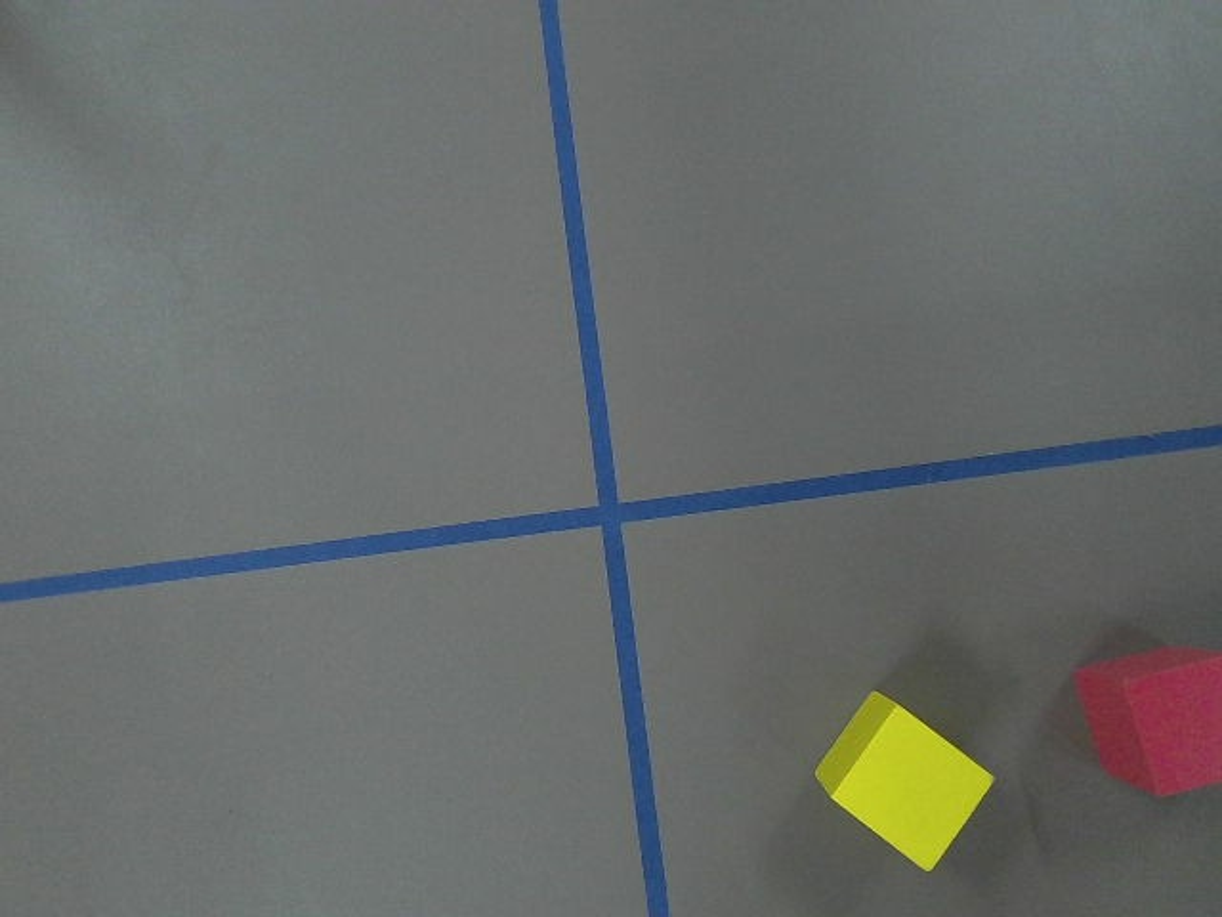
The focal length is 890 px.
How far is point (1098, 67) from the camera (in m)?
0.463
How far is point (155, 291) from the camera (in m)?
0.483
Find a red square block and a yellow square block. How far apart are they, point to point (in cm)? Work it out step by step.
Red square block: at (1152, 702), depth ≈ 37.6 cm
Yellow square block: at (892, 772), depth ≈ 37.8 cm
Offset across the image ≈ 11.4 cm
Depth offset = 37.8 − 37.6 = 0.2 cm
Distance = √(offset across the image² + depth offset²) = √(11.4² + 0.2²) = 11.4 cm
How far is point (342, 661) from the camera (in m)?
0.451
